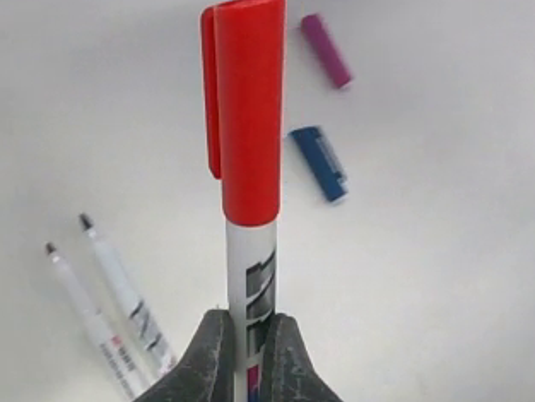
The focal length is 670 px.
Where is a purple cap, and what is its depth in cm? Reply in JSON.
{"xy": [327, 50], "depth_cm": 36.6}
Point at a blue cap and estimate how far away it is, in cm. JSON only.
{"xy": [318, 163], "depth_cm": 34.2}
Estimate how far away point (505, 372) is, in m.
0.395
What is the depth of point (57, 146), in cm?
27.3
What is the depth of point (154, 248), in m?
0.287
